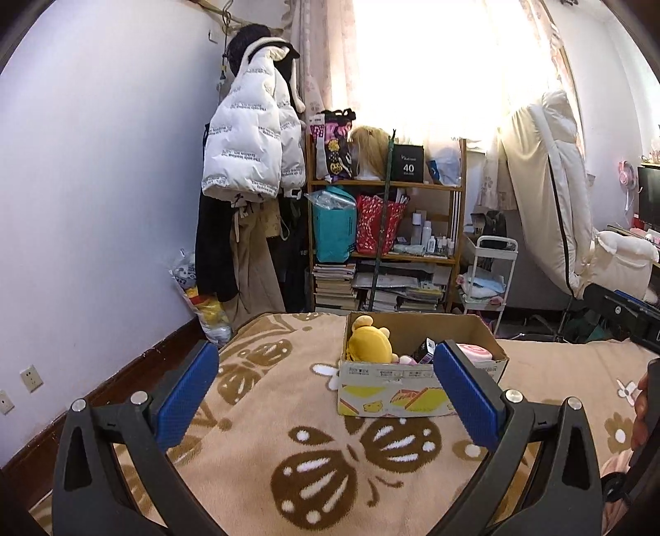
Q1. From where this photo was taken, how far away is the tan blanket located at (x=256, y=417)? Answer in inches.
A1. 12.9 inches

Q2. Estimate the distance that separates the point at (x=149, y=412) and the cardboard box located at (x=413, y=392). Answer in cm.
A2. 32.2 centimeters

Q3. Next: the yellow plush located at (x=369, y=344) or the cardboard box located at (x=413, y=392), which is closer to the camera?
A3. the cardboard box

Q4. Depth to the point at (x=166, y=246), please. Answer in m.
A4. 1.019 meters

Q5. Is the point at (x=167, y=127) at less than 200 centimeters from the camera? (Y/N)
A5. Y

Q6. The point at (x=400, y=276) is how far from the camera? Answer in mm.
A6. 1172 millimeters

